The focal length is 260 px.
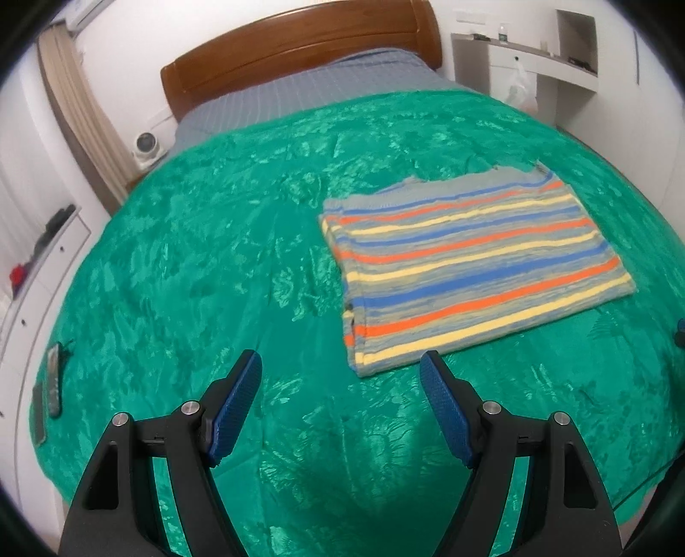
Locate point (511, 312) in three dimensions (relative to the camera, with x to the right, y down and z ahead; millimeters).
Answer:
(159, 25, 205)

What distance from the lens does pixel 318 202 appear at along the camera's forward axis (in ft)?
1.25

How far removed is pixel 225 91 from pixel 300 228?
61.24 inches

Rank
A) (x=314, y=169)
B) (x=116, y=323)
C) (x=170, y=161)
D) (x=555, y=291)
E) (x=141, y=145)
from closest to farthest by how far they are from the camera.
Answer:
(x=555, y=291), (x=116, y=323), (x=314, y=169), (x=170, y=161), (x=141, y=145)

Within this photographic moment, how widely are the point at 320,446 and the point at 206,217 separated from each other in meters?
0.42

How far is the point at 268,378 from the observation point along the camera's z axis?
0.726ft

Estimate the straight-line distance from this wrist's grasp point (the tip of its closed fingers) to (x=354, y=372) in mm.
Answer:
90

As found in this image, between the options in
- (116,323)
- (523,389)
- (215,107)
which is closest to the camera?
(523,389)

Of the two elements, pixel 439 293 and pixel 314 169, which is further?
pixel 314 169

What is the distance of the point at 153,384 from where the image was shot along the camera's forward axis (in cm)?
23.8

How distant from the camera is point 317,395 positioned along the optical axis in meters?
0.20

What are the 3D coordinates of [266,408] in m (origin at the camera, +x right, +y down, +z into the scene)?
(-0.061, 0.106, 0.203)

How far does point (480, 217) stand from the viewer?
292 mm

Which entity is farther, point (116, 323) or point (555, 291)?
point (116, 323)

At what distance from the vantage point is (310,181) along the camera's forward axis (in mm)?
428

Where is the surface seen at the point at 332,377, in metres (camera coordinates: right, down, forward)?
(-0.005, 0.077, 0.212)

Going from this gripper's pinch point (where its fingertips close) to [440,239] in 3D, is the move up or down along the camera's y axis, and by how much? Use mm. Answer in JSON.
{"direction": "up", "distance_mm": 86}

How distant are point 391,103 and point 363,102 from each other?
0.389 ft

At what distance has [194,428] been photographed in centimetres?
6.5

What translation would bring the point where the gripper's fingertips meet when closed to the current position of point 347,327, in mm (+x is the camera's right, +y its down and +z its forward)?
(9, 3, 104)

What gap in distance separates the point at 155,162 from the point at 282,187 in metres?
1.74

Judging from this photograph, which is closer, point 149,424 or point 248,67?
point 149,424

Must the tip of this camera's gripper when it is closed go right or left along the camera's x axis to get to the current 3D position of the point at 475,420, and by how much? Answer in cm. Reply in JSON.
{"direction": "right", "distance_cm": 4.4}

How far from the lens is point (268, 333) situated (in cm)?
25.2

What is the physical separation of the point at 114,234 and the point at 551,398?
94.4 centimetres

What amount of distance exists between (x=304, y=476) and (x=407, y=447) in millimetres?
81

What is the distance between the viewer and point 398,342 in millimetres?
211
